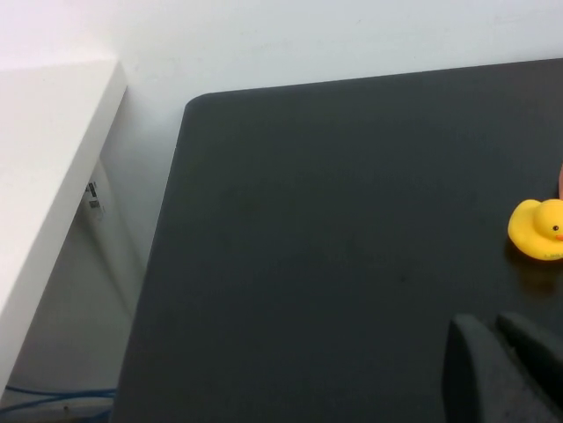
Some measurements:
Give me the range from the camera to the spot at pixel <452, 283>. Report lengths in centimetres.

It's about 38.6 centimetres away.

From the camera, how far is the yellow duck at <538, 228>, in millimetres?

The yellow duck at <538, 228> sits about 382 millimetres away.

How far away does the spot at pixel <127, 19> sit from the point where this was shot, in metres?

Depth: 0.616 metres.

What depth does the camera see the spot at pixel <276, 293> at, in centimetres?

Around 39.4 centimetres.

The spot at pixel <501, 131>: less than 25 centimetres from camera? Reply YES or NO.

NO

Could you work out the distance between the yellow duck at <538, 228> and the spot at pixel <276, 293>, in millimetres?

They're about 192 millimetres apart.

